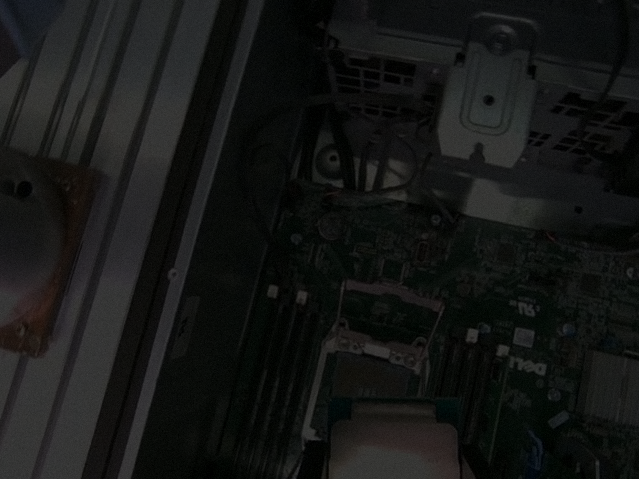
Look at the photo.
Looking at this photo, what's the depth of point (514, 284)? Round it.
30 centimeters or so.

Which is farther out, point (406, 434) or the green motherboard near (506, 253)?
That would be the green motherboard near (506, 253).

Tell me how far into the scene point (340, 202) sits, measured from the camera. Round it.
Maybe 32 centimeters.

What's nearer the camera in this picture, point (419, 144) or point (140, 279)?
The nearer one is point (140, 279).

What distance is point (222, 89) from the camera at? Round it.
About 18 centimeters from the camera.

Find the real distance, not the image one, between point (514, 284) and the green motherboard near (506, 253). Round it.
Roughly 2 centimeters.

